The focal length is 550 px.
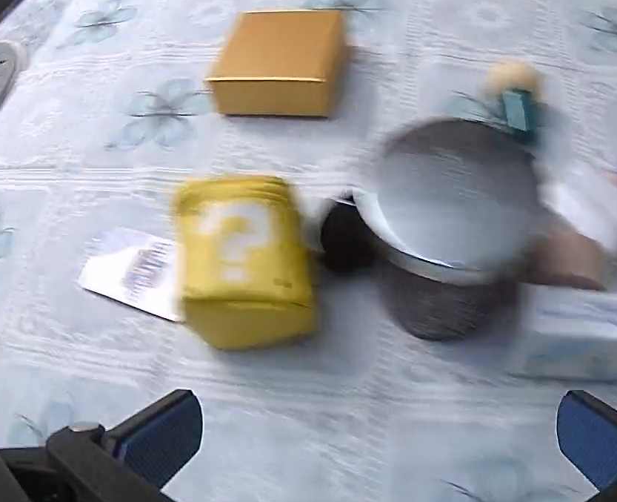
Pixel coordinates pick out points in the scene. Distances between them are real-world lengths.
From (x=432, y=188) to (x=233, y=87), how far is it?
20.2cm

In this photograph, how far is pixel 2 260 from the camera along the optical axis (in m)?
0.369

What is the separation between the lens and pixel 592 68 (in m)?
0.390

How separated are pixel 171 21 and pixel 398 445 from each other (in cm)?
42.3

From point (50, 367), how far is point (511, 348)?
27.9 centimetres

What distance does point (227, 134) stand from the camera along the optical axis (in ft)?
1.297

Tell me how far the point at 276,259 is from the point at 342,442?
0.331 ft

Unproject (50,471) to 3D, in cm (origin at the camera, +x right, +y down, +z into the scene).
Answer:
(-4.8, 3.9, 8.8)

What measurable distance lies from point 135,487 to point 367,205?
0.174m

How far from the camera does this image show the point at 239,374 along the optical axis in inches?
11.88

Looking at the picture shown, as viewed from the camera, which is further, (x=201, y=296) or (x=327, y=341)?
(x=327, y=341)

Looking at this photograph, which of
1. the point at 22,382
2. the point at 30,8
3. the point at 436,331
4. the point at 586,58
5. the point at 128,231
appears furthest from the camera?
the point at 30,8

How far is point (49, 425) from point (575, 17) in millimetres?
522

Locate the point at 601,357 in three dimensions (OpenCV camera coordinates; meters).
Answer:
(0.142, 0.052, 0.240)

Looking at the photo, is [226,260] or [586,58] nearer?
[226,260]

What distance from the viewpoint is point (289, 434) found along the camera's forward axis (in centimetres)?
28.1

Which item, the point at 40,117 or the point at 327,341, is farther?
the point at 40,117

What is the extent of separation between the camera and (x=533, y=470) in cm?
25.0

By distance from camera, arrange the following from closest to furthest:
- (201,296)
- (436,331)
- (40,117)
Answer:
(201,296) < (436,331) < (40,117)

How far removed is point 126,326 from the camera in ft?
1.075

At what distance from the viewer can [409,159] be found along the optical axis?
24.3 cm

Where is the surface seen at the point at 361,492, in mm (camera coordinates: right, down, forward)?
(24, 122, 260)

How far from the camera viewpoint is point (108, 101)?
1.435 ft
